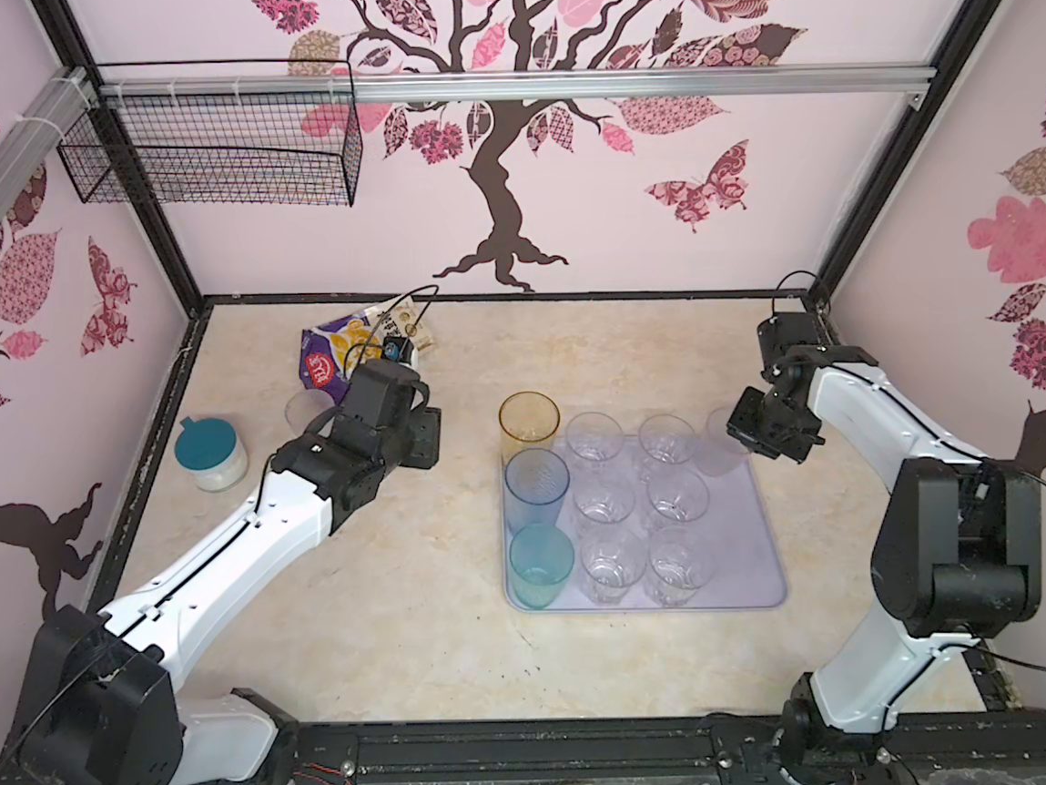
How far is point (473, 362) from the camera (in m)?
1.147
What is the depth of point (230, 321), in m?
1.219
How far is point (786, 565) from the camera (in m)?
0.906
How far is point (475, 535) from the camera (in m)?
0.933
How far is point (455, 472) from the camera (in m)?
1.000
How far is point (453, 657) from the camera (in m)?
0.838
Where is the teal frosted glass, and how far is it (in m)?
(541, 557), 0.897 m
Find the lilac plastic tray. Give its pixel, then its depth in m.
(634, 522), 0.949 m
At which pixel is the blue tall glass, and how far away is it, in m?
(530, 497), 0.817 m
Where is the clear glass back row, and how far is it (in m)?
(671, 504), 0.956 m
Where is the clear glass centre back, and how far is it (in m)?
(681, 568), 0.893 m
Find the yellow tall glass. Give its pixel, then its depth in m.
(532, 421), 0.905 m
